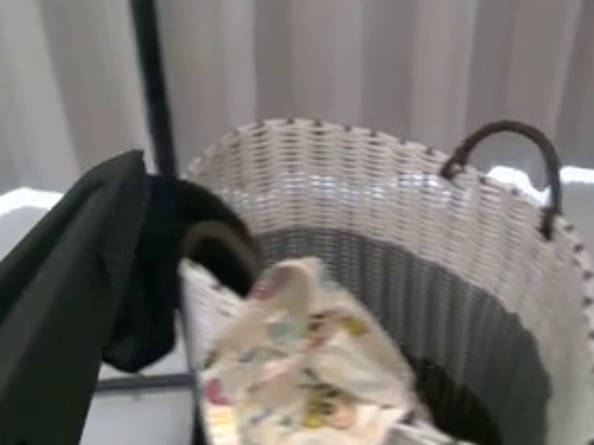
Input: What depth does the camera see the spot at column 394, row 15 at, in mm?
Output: 1239
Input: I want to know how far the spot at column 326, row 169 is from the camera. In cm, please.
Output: 83.7
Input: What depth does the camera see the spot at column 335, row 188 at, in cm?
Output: 84.5
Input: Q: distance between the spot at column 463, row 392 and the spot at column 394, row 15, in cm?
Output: 71.0
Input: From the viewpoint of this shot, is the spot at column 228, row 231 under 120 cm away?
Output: Yep.
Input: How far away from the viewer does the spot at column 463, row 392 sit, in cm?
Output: 84.2
